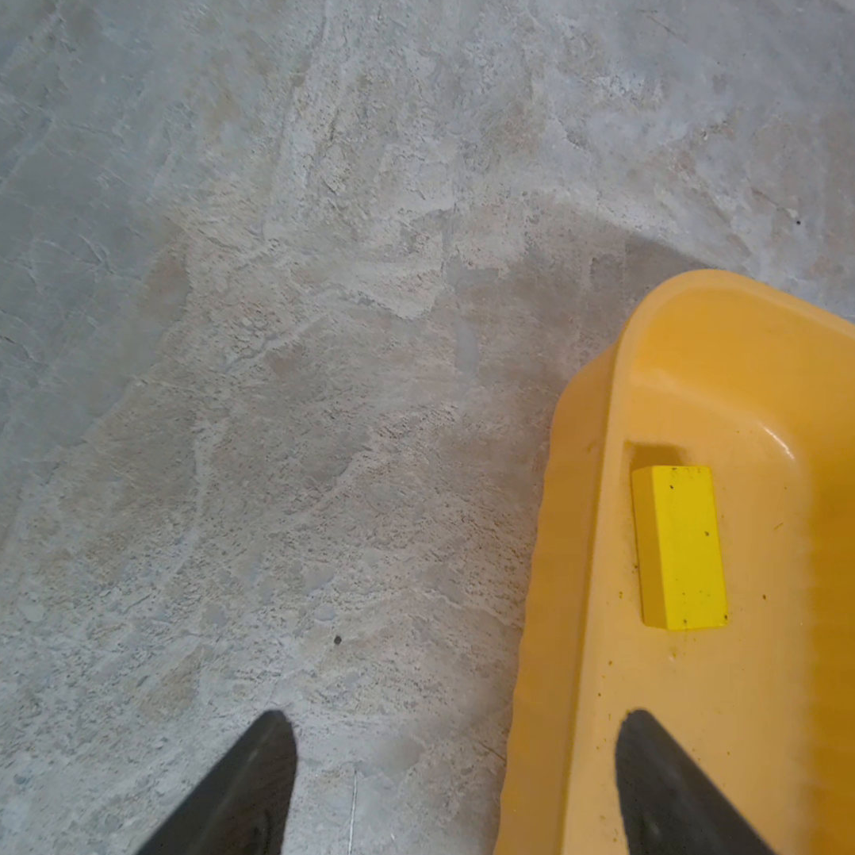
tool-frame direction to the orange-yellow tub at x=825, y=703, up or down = down
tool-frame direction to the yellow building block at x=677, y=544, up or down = down
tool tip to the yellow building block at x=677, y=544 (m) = 0.14
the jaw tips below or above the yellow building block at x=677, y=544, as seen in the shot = below
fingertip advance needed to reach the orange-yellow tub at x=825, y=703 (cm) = 9
